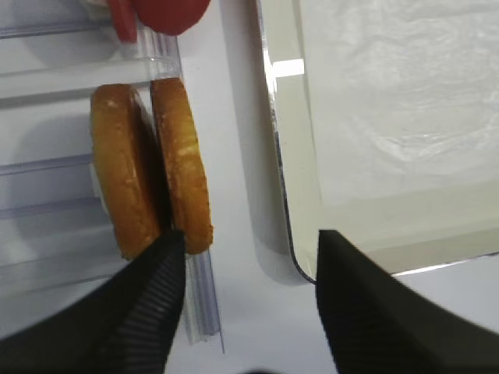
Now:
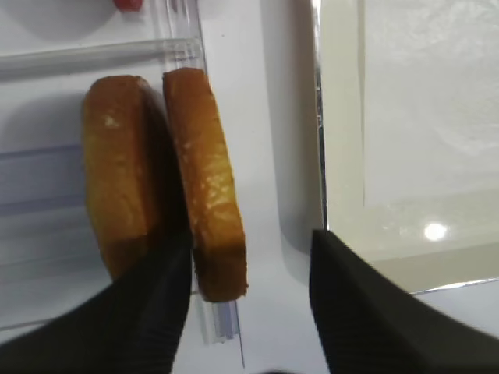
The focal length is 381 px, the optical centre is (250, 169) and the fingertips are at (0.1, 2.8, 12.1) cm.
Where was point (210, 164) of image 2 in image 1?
[181, 127]
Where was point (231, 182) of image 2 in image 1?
[197, 142]
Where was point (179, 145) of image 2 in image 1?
[160, 117]
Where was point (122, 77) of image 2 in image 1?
[119, 84]
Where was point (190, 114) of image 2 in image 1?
[168, 96]
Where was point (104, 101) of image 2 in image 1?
[108, 91]
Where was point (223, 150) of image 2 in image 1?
[190, 120]
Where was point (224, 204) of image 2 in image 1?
[190, 155]
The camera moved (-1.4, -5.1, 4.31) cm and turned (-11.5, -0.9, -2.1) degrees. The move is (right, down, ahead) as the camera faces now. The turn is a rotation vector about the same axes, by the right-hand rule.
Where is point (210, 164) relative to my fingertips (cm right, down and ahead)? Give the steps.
Match in image 1: (181, 127)
Lens distortion: small
With the camera's turn undone = (181, 127) rotated by (11.5, 0.9, 2.1) degrees = (187, 44)
Shift in y = 44 - 164 = -120 px
Pixels from centre = 44 - 169 = -125 px
Depth = (focal length × move down - pixels from centre × move ahead) / shift = (381 × (-5.1) - (-125) × 4.31) / (-120) = (-1943.1 - (-538.75)) / (-120) = -1404.35 / (-120) = 11.7 cm
Right of the camera = (x - centre x) × depth / focal length = (210 - 250) × 11.7 / 381 = -1.2 cm
Down from the camera = (y - centre y) × depth / focal length = (164 - 169) × 11.7 / 381 = -0.2 cm
From the fingertips = (right, down, depth) - fingertips = (-1.2, -0.2, 11.7) - (0.1, 2.8, 12.1) = (-1.3, -3.0, -0.4) cm
Between the fingers? no
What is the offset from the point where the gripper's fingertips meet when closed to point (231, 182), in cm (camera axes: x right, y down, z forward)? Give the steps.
Match in image 1: (197, 142)
Lens distortion: small
With the camera's turn undone = (197, 142) rotated by (11.5, 0.9, 2.1) degrees = (204, 61)
Shift in y = 61 - 182 = -121 px
Pixels from centre = 61 - 169 = -108 px
Depth = (focal length × move down - pixels from centre × move ahead) / shift = (381 × (-5.1) - (-108) × 4.31) / (-121) = (-1943.1 - (-465.48)) / (-121) = -1477.62 / (-121) = 12.2 cm
Right of the camera = (x - centre x) × depth / focal length = (231 - 250) × 12.2 / 381 = -0.6 cm
Down from the camera = (y - centre y) × depth / focal length = (182 - 169) × 12.2 / 381 = 0.4 cm
From the fingertips = (right, down, depth) - fingertips = (-0.6, 0.4, 12.2) - (0.1, 2.8, 12.1) = (-0.7, -2.4, 0.1) cm
Between the fingers? no
